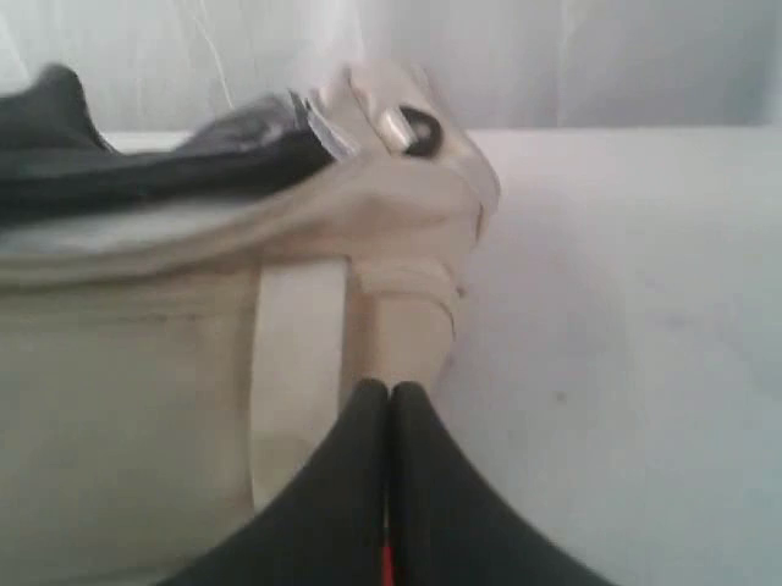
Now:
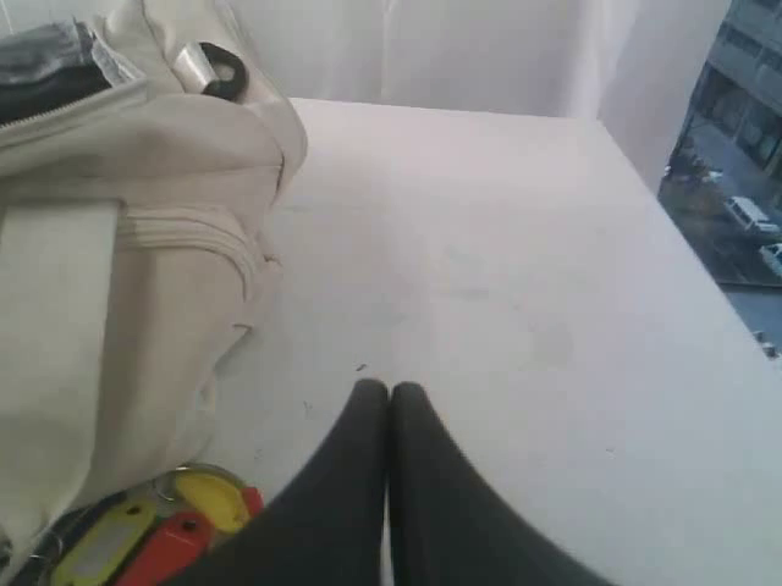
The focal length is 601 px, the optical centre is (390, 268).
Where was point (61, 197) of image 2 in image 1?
[302, 256]
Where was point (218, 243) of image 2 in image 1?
[428, 290]
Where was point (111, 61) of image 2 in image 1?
[326, 130]
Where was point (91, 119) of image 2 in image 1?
[323, 190]
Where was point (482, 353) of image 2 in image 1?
[688, 389]
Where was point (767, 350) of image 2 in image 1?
out of view
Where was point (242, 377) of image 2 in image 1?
[444, 407]
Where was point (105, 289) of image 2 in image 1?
[341, 335]
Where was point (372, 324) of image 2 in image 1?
[565, 356]
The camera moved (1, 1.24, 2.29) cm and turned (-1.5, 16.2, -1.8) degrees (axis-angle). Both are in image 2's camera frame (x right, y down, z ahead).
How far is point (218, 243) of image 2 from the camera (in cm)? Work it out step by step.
Match in image 1: (428, 290)
Lens distortion: small
Without the rotation = (428, 290) rotated by (1.5, -16.2, 1.8) degrees = (255, 273)
Disparity in x = 255 - 218 = 37 px
Pixels from centre = 255 - 390 = -135 px
Depth = (focal length * move right - pixels from centre * move ahead) / disparity = (601 * 1 - (-135) * 2.29) / 37 = (601 - (-309.15)) / 37 = 910.15 / 37 = 24.6 cm
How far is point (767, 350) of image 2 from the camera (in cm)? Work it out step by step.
Match in image 1: out of view, so can't triangulate
Depth: about 41.0 cm
